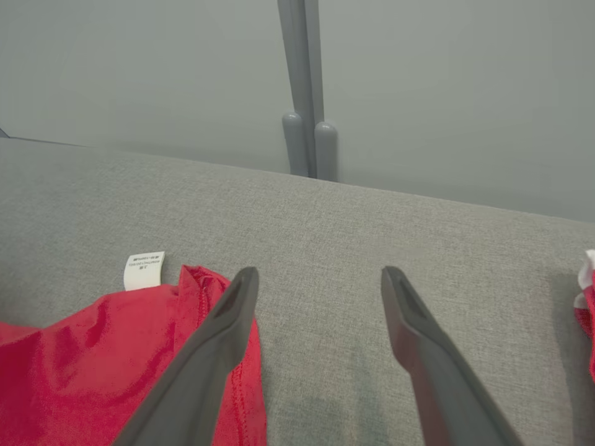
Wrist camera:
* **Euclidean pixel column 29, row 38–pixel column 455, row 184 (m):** 0.868
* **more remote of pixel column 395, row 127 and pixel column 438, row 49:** pixel column 395, row 127
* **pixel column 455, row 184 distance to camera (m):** 0.528
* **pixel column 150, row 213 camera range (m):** 0.278
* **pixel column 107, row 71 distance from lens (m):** 0.637
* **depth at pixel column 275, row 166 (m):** 0.680
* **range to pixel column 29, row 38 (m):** 0.635
